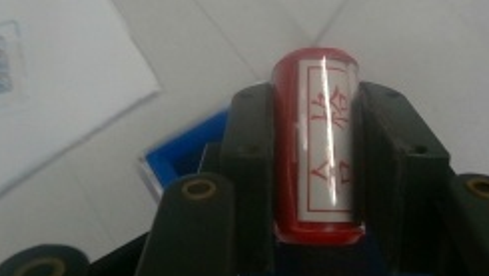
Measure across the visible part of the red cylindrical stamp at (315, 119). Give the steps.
Actual span ~ 4.1 cm
Opposite edges: (314, 48), (319, 242)
Span in pixels = sqrt((319 - 314)**2 + (242 - 48)**2) = 194 px
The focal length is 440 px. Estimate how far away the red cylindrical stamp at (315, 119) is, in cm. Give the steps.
Distance from the camera = focal length * actual span / span in pixels = 440 * 4.1 / 194 = 9.3 cm
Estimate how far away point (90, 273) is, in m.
0.060
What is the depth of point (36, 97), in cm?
19.7
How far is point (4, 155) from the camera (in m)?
0.186
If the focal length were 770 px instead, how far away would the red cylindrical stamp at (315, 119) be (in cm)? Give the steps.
Distance from the camera = focal length * actual span / span in pixels = 770 * 4.1 / 194 = 16.3 cm
